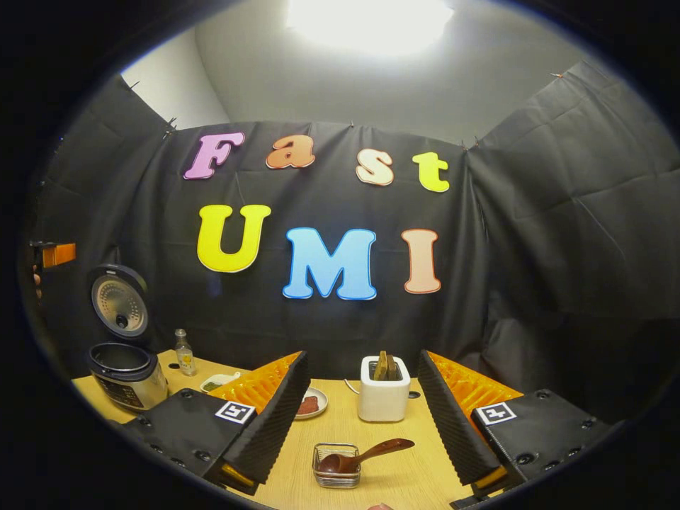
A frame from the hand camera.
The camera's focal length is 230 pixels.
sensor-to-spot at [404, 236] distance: 0.931 meters
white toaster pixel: [384, 397]
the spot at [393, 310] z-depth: 0.854 meters
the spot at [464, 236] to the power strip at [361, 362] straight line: Not in this picture
